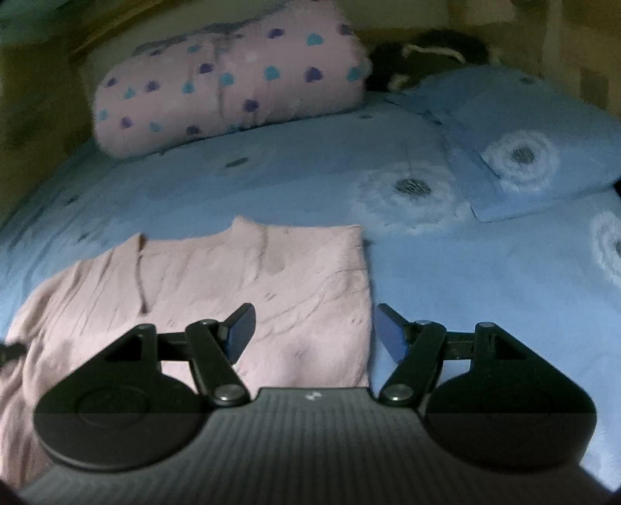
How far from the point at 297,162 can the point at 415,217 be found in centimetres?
27.4

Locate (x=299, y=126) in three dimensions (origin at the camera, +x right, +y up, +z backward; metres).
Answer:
(-0.043, 0.300, -0.709)

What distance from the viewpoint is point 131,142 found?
731mm

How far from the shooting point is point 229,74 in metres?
0.639

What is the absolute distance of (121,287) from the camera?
11.77 inches

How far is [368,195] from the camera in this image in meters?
0.369

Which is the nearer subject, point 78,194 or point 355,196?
point 355,196

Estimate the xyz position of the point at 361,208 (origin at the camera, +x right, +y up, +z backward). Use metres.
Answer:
(0.056, 0.041, -0.348)

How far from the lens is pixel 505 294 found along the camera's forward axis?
21.0cm

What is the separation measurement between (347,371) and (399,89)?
0.960m

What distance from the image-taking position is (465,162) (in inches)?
15.07

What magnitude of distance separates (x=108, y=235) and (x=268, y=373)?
0.421 m

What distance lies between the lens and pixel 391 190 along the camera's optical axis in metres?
0.371

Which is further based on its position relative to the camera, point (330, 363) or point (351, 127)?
point (351, 127)

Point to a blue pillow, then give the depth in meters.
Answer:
(523, 131), 0.336 meters

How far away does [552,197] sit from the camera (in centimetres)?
27.8

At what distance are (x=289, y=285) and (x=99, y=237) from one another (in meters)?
0.413

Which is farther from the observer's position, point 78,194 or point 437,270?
point 78,194
